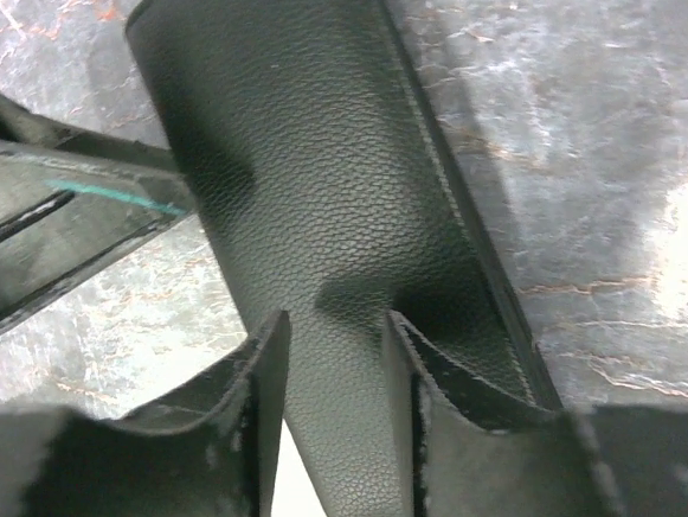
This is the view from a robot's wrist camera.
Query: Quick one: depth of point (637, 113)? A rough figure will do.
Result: 12 centimetres, roughly.
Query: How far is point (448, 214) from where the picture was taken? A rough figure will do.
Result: 14 centimetres.
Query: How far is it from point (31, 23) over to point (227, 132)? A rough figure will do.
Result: They're about 18 centimetres apart.
